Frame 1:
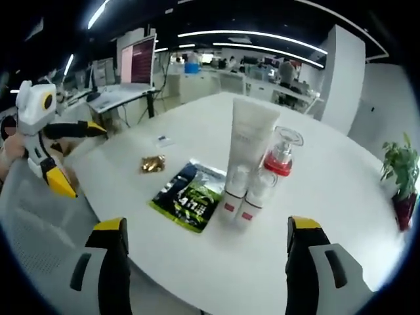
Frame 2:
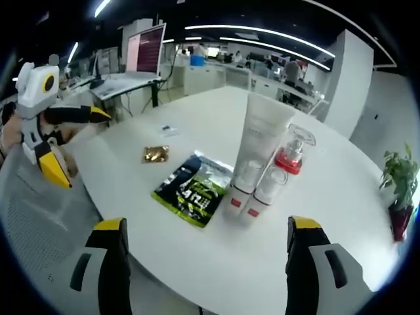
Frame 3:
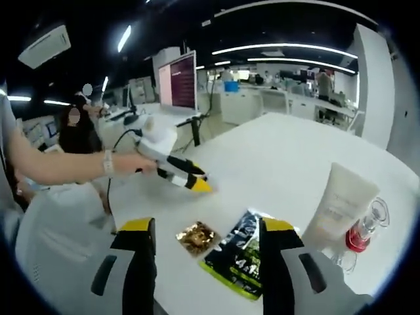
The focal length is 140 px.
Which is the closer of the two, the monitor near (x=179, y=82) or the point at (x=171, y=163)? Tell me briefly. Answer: Should be the point at (x=171, y=163).
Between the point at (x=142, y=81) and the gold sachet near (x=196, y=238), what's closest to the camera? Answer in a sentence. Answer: That would be the gold sachet near (x=196, y=238).
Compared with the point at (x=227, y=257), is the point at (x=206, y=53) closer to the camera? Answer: No
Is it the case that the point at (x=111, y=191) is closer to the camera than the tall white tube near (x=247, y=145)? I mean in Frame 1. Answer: No
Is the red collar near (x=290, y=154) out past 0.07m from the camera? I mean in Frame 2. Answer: Yes
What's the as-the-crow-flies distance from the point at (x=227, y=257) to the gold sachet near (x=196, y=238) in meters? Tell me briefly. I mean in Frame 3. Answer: Looks like 0.072m.
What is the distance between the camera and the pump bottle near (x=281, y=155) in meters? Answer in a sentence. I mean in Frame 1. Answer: I'd estimate 0.153m.
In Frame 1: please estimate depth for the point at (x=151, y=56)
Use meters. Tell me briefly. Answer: About 0.409m from the camera.
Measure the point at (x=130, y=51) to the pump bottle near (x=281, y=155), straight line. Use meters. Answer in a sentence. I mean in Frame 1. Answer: They're about 0.783m apart.
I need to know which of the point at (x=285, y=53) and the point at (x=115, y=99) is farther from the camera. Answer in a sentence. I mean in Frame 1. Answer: The farther one is the point at (x=285, y=53).
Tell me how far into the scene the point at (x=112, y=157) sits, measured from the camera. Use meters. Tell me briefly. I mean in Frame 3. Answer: About 0.231m.
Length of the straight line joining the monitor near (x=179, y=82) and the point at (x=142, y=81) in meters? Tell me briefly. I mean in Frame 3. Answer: Roughly 5.198m in a straight line.
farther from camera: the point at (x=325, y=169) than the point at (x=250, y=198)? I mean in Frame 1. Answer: Yes
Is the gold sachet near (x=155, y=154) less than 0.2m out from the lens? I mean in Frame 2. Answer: No
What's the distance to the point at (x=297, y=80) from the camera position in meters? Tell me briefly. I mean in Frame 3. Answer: 3.530m.
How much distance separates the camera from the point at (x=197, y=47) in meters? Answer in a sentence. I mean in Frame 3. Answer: The camera is 3.895m from the point at (x=197, y=47).
